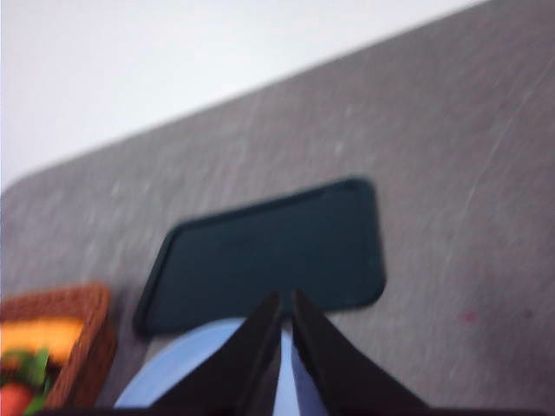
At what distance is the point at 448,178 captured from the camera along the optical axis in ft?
1.260

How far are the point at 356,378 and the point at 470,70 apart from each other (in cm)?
51.3

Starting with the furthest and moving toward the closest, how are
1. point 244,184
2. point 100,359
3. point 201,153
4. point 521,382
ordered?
point 201,153 > point 244,184 > point 100,359 > point 521,382

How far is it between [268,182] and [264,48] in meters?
0.314

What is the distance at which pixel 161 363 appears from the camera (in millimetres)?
349

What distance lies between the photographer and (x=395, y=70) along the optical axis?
1.870ft

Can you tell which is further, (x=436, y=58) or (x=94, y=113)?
(x=94, y=113)

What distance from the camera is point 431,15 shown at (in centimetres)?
63.3

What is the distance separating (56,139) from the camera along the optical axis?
86.8 cm

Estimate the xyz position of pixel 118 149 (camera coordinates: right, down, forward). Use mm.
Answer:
(-342, -118, 809)

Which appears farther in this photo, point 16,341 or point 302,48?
point 302,48

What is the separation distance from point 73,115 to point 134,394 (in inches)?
26.48

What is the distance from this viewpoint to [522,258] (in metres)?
0.299

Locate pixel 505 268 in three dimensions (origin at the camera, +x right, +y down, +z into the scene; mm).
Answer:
(167, 47, 299)

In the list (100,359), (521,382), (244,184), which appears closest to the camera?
(521,382)

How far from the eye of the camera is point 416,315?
302 mm

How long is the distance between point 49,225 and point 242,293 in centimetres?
48.3

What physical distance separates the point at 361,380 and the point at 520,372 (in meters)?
0.233

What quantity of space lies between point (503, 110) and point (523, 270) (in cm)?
20.3

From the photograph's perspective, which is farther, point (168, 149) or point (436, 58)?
point (168, 149)

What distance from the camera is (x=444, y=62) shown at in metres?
0.529

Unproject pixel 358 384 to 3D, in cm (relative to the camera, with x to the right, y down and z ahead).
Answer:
(1.3, 3.2, 7.2)

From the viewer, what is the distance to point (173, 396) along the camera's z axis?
6.8 cm
